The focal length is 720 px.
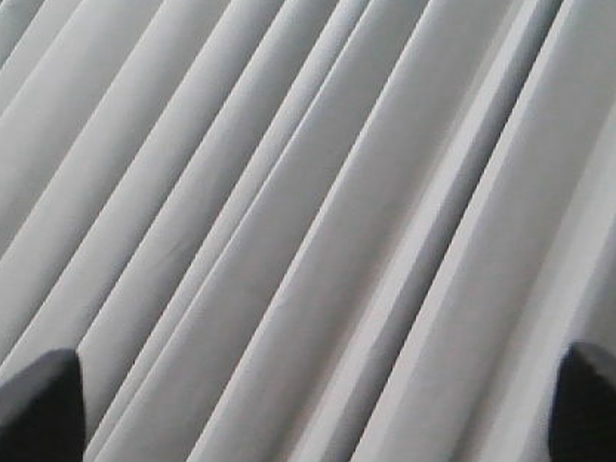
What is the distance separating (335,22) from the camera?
2.977 ft

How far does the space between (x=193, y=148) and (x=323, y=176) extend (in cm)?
21.1

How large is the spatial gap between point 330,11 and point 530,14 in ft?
0.94

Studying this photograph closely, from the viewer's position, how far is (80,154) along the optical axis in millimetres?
1043

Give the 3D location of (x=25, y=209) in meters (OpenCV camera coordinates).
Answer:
(-0.417, -0.033, 1.092)

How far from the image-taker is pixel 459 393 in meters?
0.71

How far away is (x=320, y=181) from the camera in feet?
2.87

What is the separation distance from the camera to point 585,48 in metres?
0.72

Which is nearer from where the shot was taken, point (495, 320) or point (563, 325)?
point (563, 325)

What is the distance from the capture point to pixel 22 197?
3.589 feet

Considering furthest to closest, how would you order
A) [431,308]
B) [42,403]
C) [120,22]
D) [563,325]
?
[120,22], [431,308], [563,325], [42,403]

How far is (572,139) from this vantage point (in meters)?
0.72

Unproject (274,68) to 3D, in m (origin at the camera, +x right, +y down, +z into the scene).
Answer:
(-0.043, -0.211, 0.934)

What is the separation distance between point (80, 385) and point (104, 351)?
835 mm

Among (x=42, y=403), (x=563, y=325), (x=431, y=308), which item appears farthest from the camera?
(x=431, y=308)

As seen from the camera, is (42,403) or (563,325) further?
(563,325)

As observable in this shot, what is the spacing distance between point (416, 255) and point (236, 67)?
404 millimetres

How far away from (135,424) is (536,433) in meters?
0.44

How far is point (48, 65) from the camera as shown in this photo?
3.702 feet

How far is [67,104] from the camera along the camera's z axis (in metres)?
1.10

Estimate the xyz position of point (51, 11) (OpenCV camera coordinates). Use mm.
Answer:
(-428, -368, 1217)

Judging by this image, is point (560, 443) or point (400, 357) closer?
point (560, 443)

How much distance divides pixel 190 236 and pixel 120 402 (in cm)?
21.7
